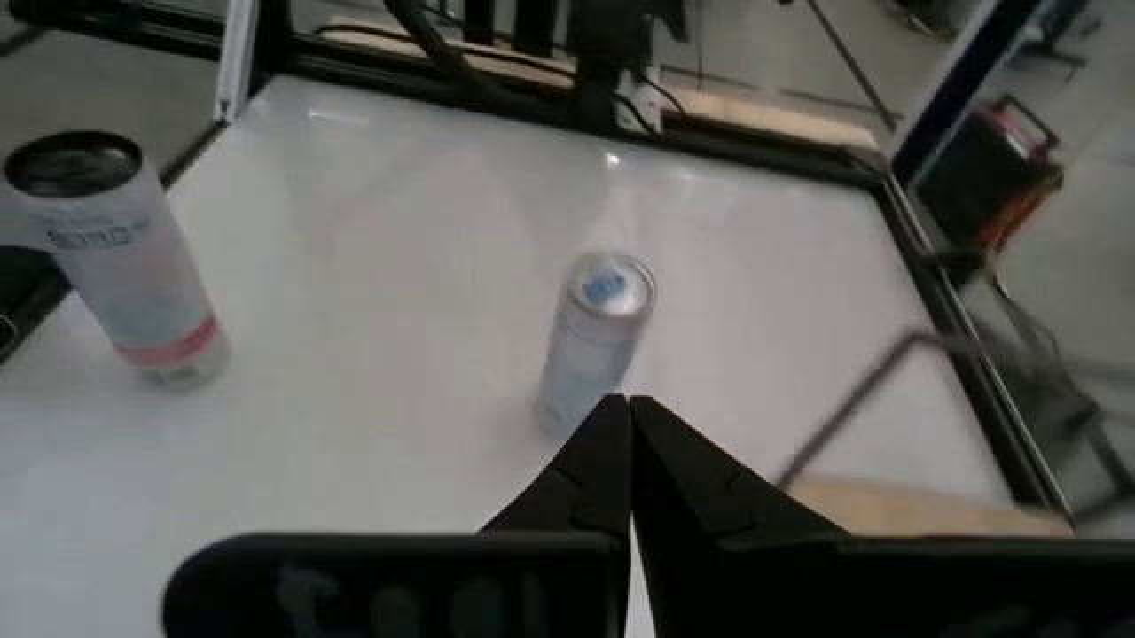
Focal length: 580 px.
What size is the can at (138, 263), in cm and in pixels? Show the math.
Actual size ≈ 16.2 cm
Edge pixels: (50, 137), (214, 373)
Apparent size = √((214 − 50)² + (373 − 137)²) = 287 px
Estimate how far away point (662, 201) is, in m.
0.63
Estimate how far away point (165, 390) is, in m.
0.37
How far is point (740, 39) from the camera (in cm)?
325.8
